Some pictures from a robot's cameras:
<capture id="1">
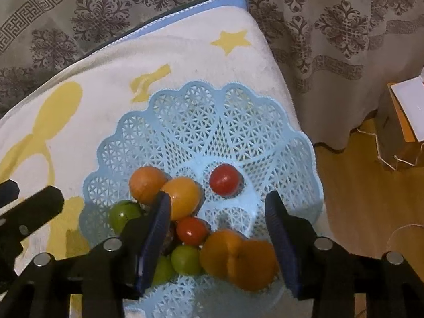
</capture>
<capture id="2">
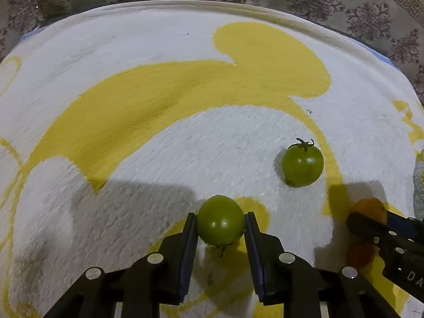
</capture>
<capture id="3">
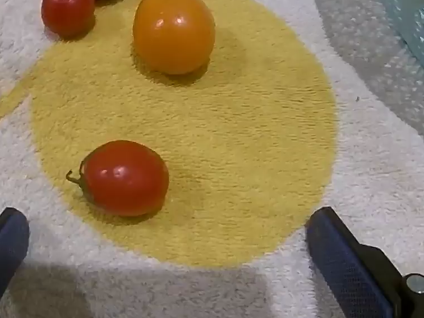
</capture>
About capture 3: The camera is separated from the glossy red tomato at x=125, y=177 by 4 inches.
